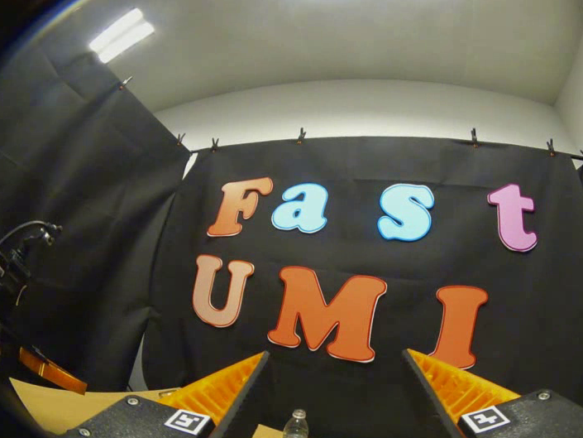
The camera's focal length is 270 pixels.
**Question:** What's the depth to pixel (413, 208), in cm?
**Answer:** About 70.6 centimetres

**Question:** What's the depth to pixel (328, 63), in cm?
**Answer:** About 166.8 centimetres

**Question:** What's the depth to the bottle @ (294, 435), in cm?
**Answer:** About 42.0 centimetres

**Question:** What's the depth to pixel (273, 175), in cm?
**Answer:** About 97.8 centimetres

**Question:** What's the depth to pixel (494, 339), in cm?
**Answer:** About 47.8 centimetres

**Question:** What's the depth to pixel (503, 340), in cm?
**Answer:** About 46.5 centimetres

